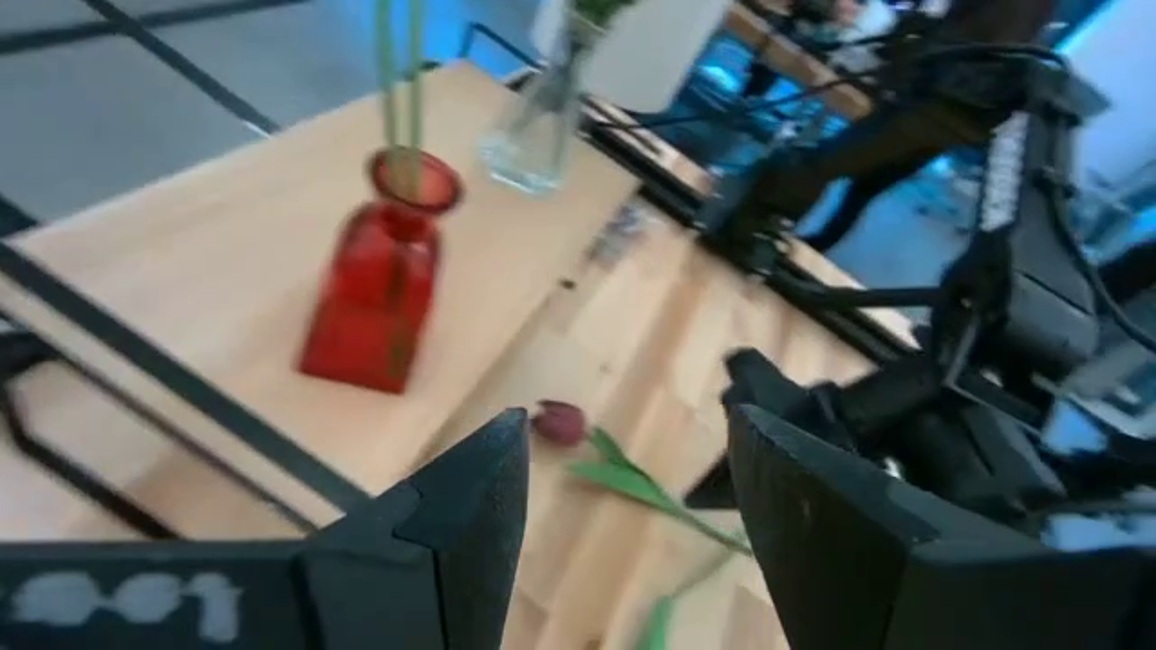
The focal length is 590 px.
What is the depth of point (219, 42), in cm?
194.8
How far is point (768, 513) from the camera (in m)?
0.088
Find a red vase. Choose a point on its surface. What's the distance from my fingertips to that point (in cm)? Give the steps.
Where the fingertips would meet: at (636, 433), depth ~ 11.0 cm
Red vase: at (374, 304), depth ~ 25.3 cm
Forward = object depth - fingertip depth = 25.3 - 11.0 = 14.3 cm
Right of the fingertips ~ -10.0 cm
Down from the fingertips ~ -3.1 cm
Total distance = sqrt(forward**2 + right**2 + down**2) = sqrt(14.3**2 + (-10.0)**2 + (-3.1)**2) = 17.7 cm
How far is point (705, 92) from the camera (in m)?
2.964
